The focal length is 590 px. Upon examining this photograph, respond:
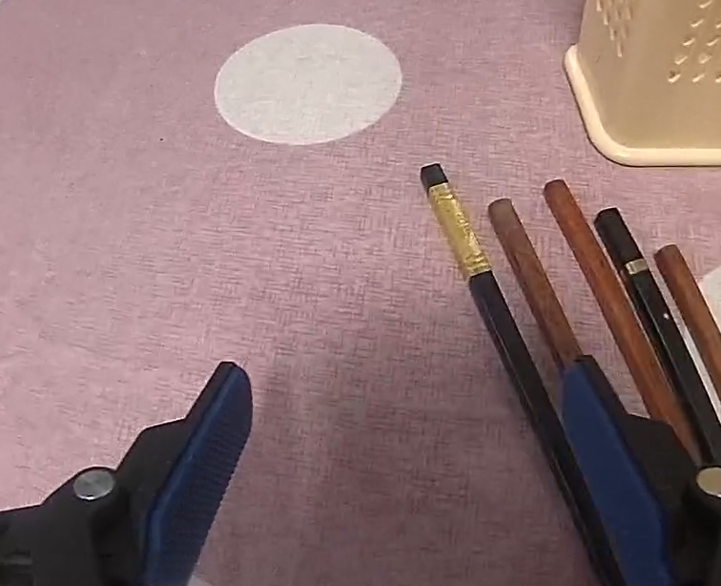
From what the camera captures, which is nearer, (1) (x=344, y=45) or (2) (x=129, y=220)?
(2) (x=129, y=220)

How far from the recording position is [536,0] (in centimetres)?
22.6

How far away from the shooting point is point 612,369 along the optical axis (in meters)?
0.14

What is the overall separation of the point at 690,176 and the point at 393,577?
15.6 centimetres

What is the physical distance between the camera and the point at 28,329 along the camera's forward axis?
16.1 cm

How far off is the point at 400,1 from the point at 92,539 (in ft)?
0.76

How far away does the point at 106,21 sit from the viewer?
23.9 centimetres

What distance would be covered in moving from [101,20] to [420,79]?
0.16m

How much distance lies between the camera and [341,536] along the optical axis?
0.13 m

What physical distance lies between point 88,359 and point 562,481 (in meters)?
0.13

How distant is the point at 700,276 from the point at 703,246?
1.1cm

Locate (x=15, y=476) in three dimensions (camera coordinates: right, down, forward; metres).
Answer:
(-0.097, 0.054, 0.139)

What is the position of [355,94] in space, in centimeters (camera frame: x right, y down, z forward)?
(-0.2, -7.1, 20.0)

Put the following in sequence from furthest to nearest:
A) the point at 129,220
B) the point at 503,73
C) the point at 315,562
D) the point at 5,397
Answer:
the point at 503,73, the point at 129,220, the point at 5,397, the point at 315,562

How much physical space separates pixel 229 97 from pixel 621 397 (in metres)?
0.17

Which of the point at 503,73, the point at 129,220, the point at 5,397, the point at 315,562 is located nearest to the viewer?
the point at 315,562

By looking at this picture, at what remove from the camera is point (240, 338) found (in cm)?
15.7

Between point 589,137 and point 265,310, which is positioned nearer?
point 265,310

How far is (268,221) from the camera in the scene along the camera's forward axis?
175 millimetres

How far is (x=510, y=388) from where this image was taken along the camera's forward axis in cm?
14.5

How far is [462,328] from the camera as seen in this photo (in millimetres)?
154

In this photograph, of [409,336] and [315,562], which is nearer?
[315,562]

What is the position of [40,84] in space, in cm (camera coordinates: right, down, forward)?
(-14.4, -8.7, 22.0)
